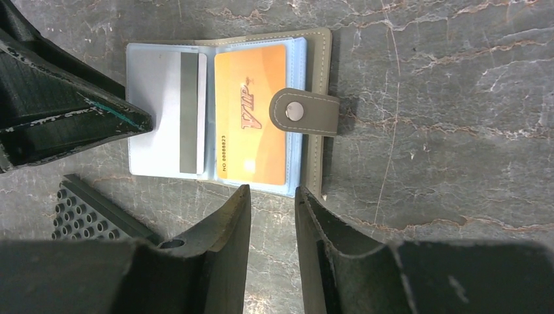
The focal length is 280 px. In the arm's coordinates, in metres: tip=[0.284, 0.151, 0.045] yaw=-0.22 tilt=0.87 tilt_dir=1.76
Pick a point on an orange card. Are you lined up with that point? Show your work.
Orange card: pixel (248, 78)
Spot straight below the gripper: (293, 180)
Gap right in the picture ≈ -0.031 m
Gap up in the picture ≈ 0.064 m
Picture right, in the arm's axes = (cos(yaw), sin(yaw)) = (cos(-0.22), sin(-0.22)) = (0.976, -0.218)
Picture up, in the arm's axes = (-sin(yaw), cos(yaw)) = (0.218, 0.976)
Move = gap right × picture right + gap up × picture up = -0.031 × (0.976, -0.218) + 0.064 × (0.218, 0.976) = (-0.016, 0.069) m
Target = tip + move = (0.284, 0.151) + (-0.016, 0.069) = (0.268, 0.220) m
Distance to move = √((-0.016)² + 0.069²) = 0.071 m
Lined up (within 0.02 m)? 0.071 ≥ 0.02, so no
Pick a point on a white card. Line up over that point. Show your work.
White card: pixel (160, 111)
Spot straight below the gripper: (293, 180)
Gap right in the picture ≈ -0.099 m
Gap up in the picture ≈ 0.044 m
Picture right, in the arm's axes = (cos(yaw), sin(yaw)) = (cos(-0.22), sin(-0.22)) = (0.976, -0.218)
Picture up, in the arm's axes = (-sin(yaw), cos(yaw)) = (0.218, 0.976)
Move = gap right × picture right + gap up × picture up = -0.099 × (0.976, -0.218) + 0.044 × (0.218, 0.976) = (-0.087, 0.065) m
Target = tip + move = (0.284, 0.151) + (-0.087, 0.065) = (0.197, 0.216) m
Distance to move = √((-0.087)² + 0.065²) = 0.109 m
Already lined up (within 0.02 m)? 0.109 ≥ 0.02, so no
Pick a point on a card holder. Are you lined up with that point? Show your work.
Card holder: pixel (320, 65)
Spot straight below the gripper: (293, 180)
Gap right in the picture ≈ 0.014 m
Gap up in the picture ≈ 0.070 m
Picture right, in the arm's axes = (cos(yaw), sin(yaw)) = (cos(-0.22), sin(-0.22)) = (0.976, -0.218)
Picture up, in the arm's axes = (-sin(yaw), cos(yaw)) = (0.218, 0.976)
Move = gap right × picture right + gap up × picture up = 0.014 × (0.976, -0.218) + 0.070 × (0.218, 0.976) = (0.029, 0.065) m
Target = tip + move = (0.284, 0.151) + (0.029, 0.065) = (0.313, 0.216) m
Distance to move = √(0.029² + 0.065²) = 0.071 m
Lined up (within 0.02 m)? 0.071 ≥ 0.02, so no
